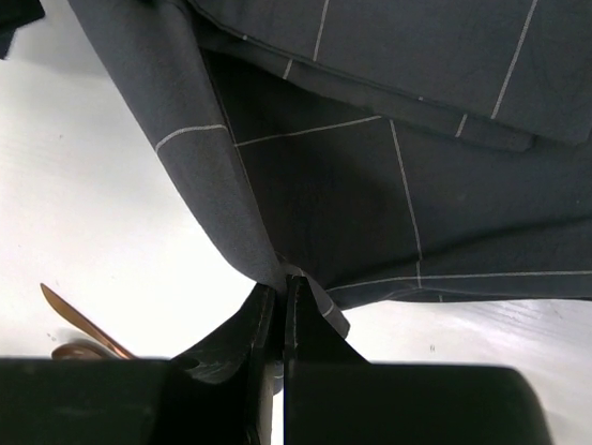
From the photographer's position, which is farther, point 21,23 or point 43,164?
point 43,164

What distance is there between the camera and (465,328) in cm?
24.5

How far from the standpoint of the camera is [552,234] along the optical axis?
0.678 feet

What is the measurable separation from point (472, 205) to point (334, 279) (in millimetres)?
86

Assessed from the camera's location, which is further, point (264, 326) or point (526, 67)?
point (526, 67)

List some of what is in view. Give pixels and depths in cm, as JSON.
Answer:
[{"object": "wooden utensil", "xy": [76, 315], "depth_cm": 33.4}]

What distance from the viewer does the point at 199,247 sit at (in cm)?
27.6

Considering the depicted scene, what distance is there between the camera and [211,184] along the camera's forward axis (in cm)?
14.8

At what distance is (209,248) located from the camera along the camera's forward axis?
0.899 ft

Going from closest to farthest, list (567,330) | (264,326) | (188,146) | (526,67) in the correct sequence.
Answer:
(264,326) → (188,146) → (526,67) → (567,330)

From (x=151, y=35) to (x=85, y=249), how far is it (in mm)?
198

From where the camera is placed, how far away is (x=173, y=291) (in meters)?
0.30

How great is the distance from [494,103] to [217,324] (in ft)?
0.72

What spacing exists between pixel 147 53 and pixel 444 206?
15.7 cm

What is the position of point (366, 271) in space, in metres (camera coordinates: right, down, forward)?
(0.041, 0.028, 0.240)

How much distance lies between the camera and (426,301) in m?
0.24

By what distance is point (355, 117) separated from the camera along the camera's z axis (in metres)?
0.22

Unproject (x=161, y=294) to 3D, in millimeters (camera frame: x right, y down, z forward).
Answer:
(-97, 51, 301)
